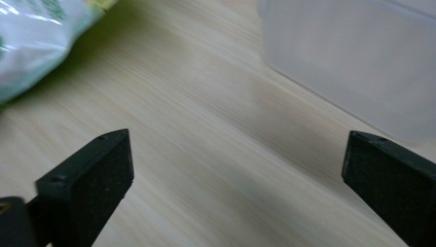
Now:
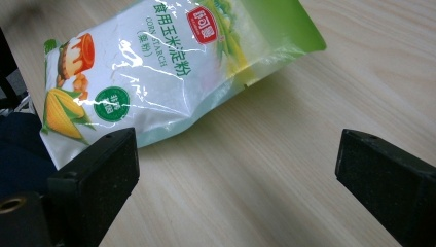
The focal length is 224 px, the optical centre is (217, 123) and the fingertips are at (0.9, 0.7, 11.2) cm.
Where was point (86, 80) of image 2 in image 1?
out of view
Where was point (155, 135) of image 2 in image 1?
[36, 72]
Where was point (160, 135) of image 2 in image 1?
[41, 72]
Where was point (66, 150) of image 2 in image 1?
out of view
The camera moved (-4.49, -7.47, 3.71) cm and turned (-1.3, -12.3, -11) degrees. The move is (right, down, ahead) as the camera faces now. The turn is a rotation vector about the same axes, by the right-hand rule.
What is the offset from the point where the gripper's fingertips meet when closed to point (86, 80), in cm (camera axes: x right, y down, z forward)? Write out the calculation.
In image 1: out of view, so can't triangulate
Depth ~ 16.1 cm
Right of the camera = (x - centre x) * depth / focal length = (86 - 217) * 16.1 / 224 = -9.4 cm
Down from the camera = (y - centre y) * depth / focal length = (80 - 123) * 16.1 / 224 = -3.1 cm
Offset = (right, down, depth) - fingertips = (-9.4, -3.1, 16.1) - (0.9, 0.7, 11.2) = (-10.3, -3.8, 4.9) cm
Between the fingers? no
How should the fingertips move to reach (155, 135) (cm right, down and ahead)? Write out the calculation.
In image 1: (36, 72)
Lens distortion: small
Without the rotation = (36, 72) rotated by (1.3, 12.3, 11) degrees = (115, 48)
Disparity in y = 48 - 135 = -87 px
Pixels from centre = 48 - 123 = -75 px
Depth = (focal length * move down - pixels from centre * move ahead) / disparity = (224 * (-7.47) - (-75) * 3.71) / (-87) = (-1673.28 - (-278.25)) / (-87) = -1395.03 / (-87) = 16.0 cm
Right of the camera = (x - centre x) * depth / focal length = (155 - 217) * 16.0 / 224 = -4.4 cm
Down from the camera = (y - centre y) * depth / focal length = (135 - 123) * 16.0 / 224 = 0.9 cm
Offset = (right, down, depth) - fingertips = (-4.4, 0.9, 16.0) - (0.9, 0.7, 11.2) = (-5.3, 0.2, 4.8) cm
Between the fingers? no
